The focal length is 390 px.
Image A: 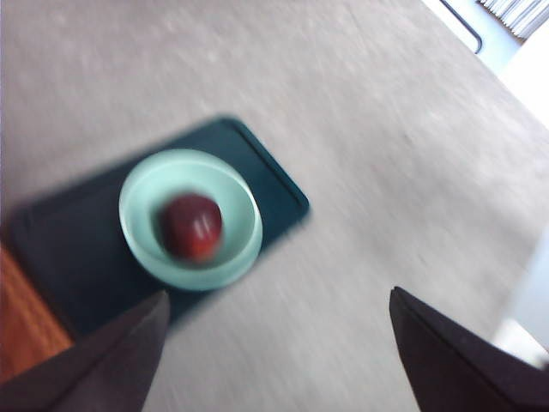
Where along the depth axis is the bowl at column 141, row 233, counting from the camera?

Roughly 14.3 inches from the viewpoint.

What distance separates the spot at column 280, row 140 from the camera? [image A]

It's about 19.7 inches away.

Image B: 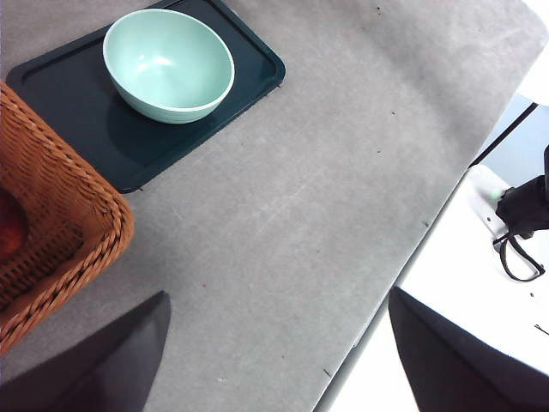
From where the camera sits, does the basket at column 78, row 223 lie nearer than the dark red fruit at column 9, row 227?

no

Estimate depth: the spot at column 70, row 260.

The camera is 12.1 inches from the spot at column 70, row 260.

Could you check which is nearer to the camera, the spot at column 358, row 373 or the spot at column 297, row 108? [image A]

The spot at column 358, row 373 is in front.

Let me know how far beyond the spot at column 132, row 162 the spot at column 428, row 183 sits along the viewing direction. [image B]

5.0 inches.

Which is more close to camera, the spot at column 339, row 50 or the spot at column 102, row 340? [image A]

The spot at column 102, row 340 is the nearer one.

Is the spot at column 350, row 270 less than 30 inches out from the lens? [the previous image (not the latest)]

yes

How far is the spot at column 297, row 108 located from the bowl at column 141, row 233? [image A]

About 11.1 inches.

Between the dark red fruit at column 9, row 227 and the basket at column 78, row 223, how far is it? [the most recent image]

Around 2.2 inches, point to point.

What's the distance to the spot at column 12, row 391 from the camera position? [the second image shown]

The depth is 2.8 inches.

